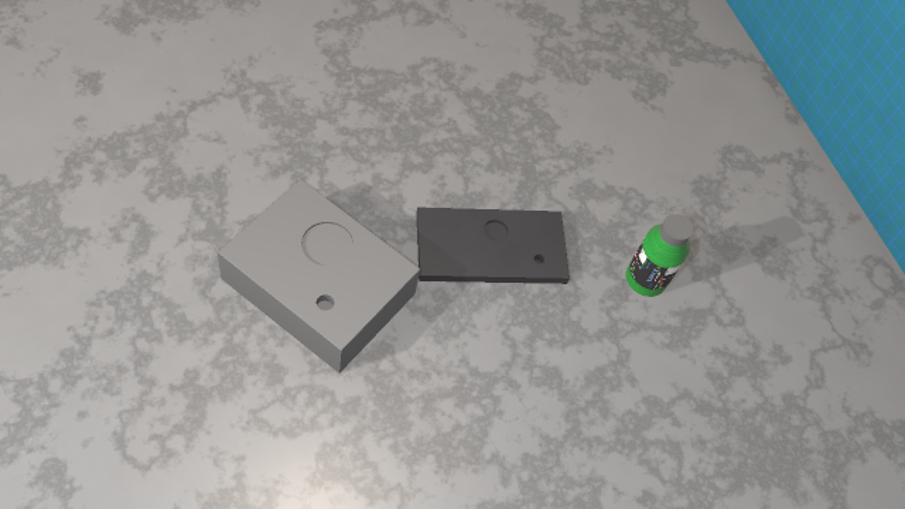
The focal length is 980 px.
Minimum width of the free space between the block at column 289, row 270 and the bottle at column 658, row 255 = 23 centimeters
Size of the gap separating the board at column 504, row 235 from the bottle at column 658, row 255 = 7 centimeters
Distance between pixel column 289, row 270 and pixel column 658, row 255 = 36 centimeters
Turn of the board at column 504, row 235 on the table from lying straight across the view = 3 degrees
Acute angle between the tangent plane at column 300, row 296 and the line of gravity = 90 degrees
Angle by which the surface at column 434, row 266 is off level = 0 degrees
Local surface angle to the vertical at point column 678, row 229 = 89 degrees
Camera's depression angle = 58 degrees
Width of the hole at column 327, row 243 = 5 centimeters
